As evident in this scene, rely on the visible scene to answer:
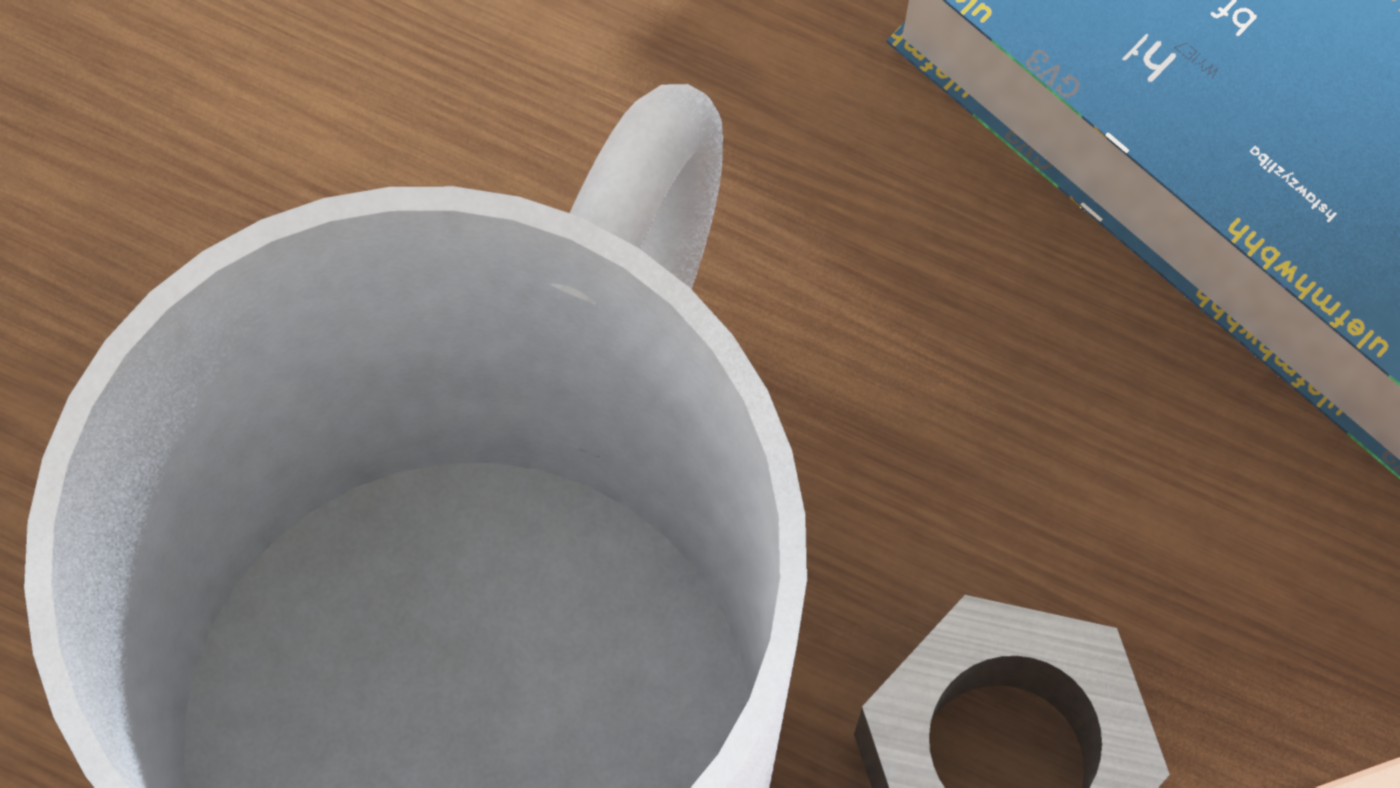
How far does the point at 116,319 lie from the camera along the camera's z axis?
49.3 centimetres

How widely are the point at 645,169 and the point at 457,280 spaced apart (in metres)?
0.03

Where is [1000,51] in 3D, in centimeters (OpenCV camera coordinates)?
(4.5, -5.2, 48.2)

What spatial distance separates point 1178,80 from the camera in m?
0.47

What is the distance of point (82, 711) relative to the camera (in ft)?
1.19

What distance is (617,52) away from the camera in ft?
1.66

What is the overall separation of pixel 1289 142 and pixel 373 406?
0.14 meters

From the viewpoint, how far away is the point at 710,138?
41.8 centimetres

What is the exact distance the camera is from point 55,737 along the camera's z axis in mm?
473

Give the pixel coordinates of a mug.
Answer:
(430, 500)

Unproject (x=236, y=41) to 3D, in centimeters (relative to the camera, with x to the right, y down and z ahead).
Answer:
(-7.3, -5.6, 50.7)

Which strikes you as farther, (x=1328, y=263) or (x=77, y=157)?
(x=77, y=157)

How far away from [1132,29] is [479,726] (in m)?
0.14

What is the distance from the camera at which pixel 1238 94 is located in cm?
47.4

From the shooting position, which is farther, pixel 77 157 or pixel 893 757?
pixel 77 157

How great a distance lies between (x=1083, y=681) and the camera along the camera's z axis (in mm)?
457
